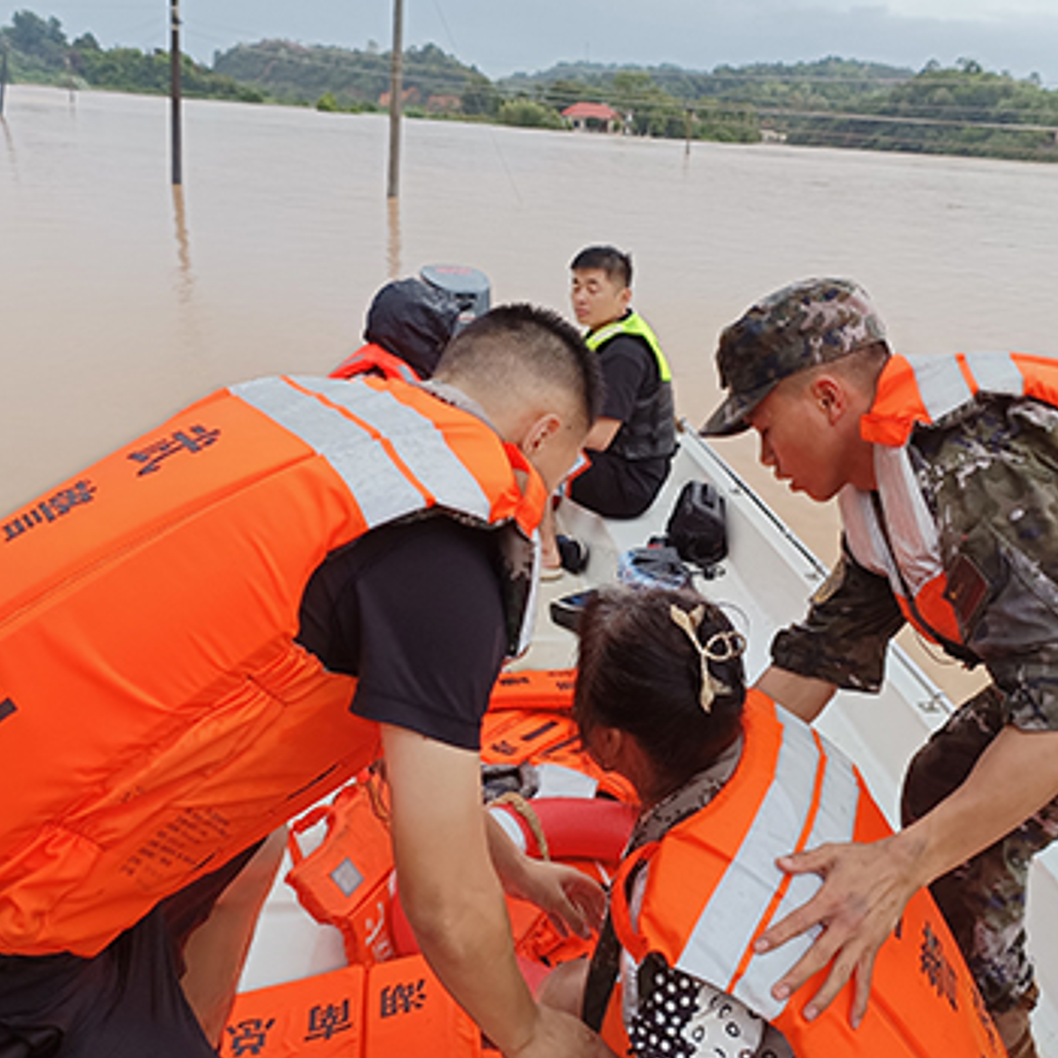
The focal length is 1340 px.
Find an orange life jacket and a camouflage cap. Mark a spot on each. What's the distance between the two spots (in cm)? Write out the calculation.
Orange life jacket: pixel (125, 663), depth ≈ 106.6 cm
Camouflage cap: pixel (787, 343), depth ≈ 143.5 cm
Gap in the image plane ≈ 65.4 cm
Depth gap = 143.5 − 106.6 = 36.9 cm
Distance = √(gap in the image plane² + depth gap²) = √(65.4² + 36.9²) = 75.1 cm
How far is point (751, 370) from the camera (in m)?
1.455
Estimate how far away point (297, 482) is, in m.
1.098
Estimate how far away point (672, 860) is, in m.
1.217
